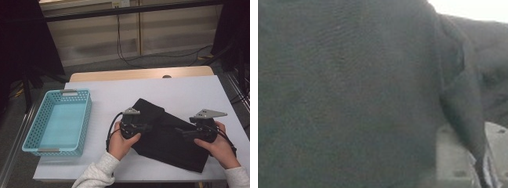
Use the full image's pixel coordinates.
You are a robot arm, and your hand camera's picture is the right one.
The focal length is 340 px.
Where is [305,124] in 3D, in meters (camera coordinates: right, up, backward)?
(-0.033, -0.014, -0.156)

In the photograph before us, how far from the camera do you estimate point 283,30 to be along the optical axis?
18.6 cm

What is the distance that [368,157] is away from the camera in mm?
162

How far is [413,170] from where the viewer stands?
0.162 meters

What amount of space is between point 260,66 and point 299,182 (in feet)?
0.208

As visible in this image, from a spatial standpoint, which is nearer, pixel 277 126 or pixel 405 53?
pixel 277 126

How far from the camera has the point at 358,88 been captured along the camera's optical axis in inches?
6.98

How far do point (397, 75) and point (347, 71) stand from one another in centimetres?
2.6

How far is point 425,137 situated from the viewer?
17.0 cm

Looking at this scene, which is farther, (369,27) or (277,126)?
(369,27)

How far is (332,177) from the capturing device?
0.477ft

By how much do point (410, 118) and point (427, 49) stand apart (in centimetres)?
4.4

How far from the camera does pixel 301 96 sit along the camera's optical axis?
16.6 centimetres

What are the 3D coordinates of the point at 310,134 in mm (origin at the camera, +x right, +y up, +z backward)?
(-31, -18, -152)

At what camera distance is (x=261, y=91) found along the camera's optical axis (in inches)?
6.35

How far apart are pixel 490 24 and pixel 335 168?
15.0 cm

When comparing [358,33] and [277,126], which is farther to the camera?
[358,33]
